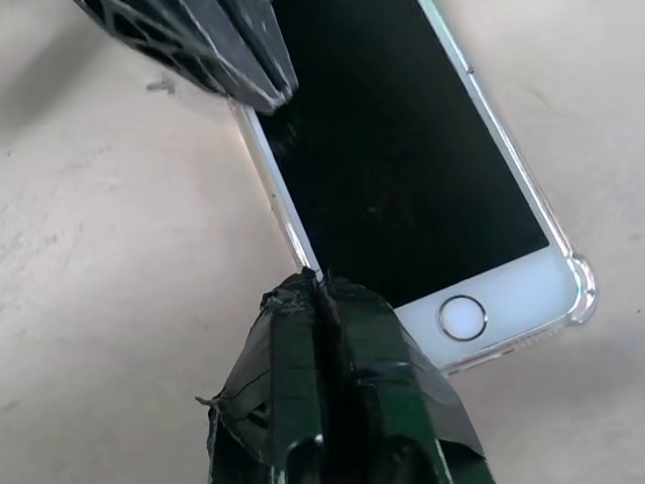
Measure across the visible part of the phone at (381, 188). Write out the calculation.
Actual size ≈ 5.9 cm
Edges: (290, 243), (496, 121)
Apparent size = sqrt((496 - 290)^2 + (243 - 121)^2) = 239 px
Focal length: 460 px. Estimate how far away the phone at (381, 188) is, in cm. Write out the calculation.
Depth = focal length * actual size / apparent size = 460 * 5.9 / 239 = 11.4 cm
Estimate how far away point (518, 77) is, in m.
0.12
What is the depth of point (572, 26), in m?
0.12
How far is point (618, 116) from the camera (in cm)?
11.2
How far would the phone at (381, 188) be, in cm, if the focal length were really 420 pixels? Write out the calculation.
Depth = focal length * actual size / apparent size = 420 * 5.9 / 239 = 10.4 cm
